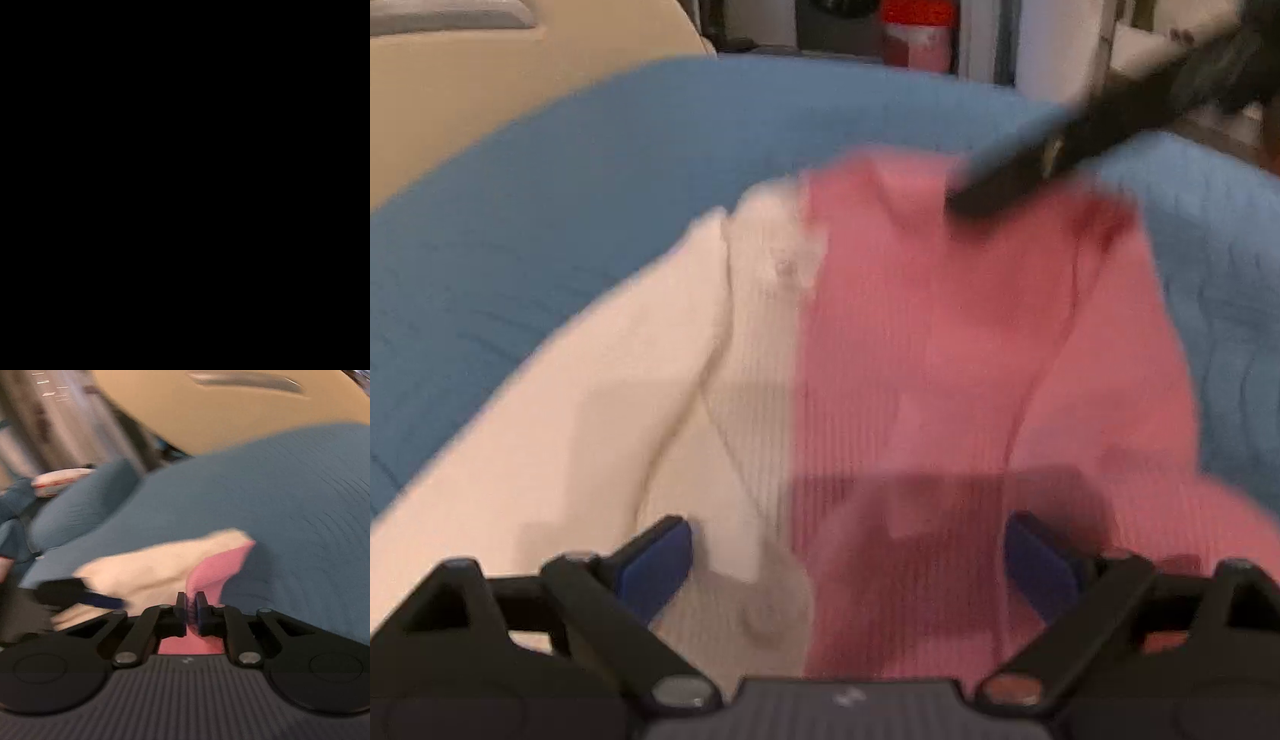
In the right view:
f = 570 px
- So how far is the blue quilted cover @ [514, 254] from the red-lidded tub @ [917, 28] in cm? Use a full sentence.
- The actual distance between the blue quilted cover @ [514, 254] and the red-lidded tub @ [917, 28] is close to 202.4 cm.
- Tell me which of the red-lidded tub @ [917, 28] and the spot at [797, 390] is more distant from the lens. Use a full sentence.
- In this photo, of the red-lidded tub @ [917, 28] and the spot at [797, 390], the more distant one is the red-lidded tub @ [917, 28].
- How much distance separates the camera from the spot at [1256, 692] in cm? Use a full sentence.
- The spot at [1256, 692] has a depth from the camera of 4.6 cm.
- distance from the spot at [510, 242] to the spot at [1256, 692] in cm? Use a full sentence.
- The actual distance between the spot at [510, 242] and the spot at [1256, 692] is close to 41.2 cm.
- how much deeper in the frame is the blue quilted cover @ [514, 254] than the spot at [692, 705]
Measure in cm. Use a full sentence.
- The depth gap between the spot at [692, 705] and the farther blue quilted cover @ [514, 254] is 26.0 cm.
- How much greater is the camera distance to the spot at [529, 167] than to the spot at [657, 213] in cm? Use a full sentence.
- The distance from the camera to the spot at [529, 167] exceeds that to the spot at [657, 213] by 9.9 cm.
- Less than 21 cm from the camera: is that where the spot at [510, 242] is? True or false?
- False.
